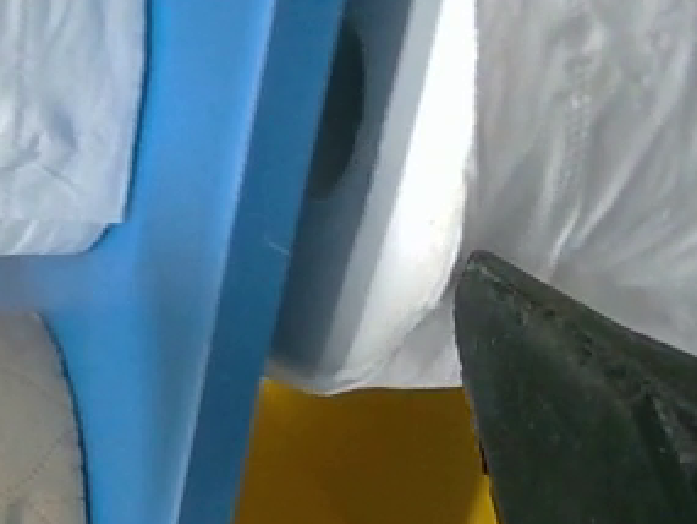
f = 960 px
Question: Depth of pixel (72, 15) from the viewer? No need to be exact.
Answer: 7 in

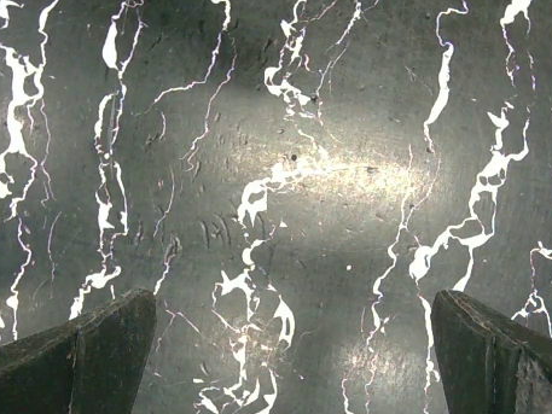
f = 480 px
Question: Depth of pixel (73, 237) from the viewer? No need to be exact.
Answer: 12 in

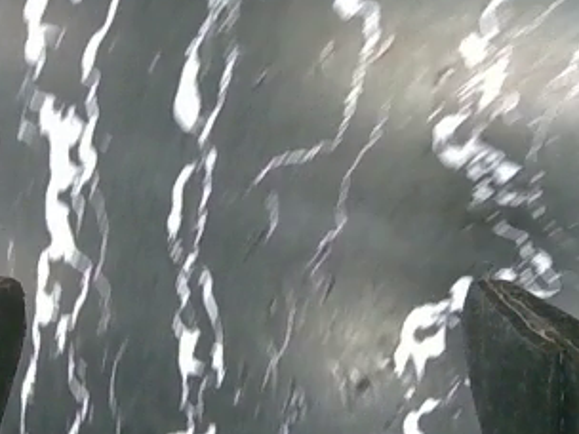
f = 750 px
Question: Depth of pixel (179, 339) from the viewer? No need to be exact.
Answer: 12 in

